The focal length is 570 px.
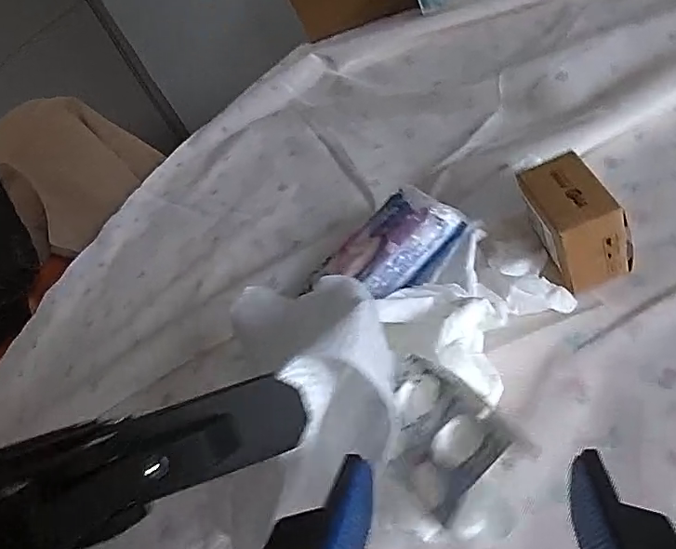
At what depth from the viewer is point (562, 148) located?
0.830 ft

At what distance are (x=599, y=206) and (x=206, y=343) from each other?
201 millimetres

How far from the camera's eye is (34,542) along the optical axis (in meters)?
0.085

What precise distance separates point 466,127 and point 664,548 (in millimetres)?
281

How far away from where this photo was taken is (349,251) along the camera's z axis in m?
0.235

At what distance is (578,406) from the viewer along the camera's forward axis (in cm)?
16.7

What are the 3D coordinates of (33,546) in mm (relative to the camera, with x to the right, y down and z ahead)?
(-58, 46, 85)

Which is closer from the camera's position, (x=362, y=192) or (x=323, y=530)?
(x=323, y=530)

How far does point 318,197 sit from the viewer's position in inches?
13.64

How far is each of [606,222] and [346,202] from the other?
172mm

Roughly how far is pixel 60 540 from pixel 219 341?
20.2cm

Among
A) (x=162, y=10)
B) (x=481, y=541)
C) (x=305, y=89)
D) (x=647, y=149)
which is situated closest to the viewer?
(x=481, y=541)

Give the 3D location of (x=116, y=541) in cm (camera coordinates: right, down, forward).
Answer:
(-11.0, 11.9, 23.3)

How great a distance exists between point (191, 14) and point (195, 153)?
1.134 meters

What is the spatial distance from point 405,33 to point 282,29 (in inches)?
38.47

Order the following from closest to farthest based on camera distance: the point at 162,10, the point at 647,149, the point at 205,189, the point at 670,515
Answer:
the point at 670,515
the point at 647,149
the point at 205,189
the point at 162,10

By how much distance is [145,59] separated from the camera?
1.700m

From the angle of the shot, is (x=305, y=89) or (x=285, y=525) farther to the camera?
(x=305, y=89)

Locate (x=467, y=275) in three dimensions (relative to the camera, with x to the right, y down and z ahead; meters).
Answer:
(0.047, 0.000, 0.204)

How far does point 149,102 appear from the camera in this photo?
181.2 centimetres

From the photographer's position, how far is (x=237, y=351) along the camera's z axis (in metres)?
0.279

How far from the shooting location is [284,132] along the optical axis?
455mm

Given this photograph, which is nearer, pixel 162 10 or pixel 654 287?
pixel 654 287
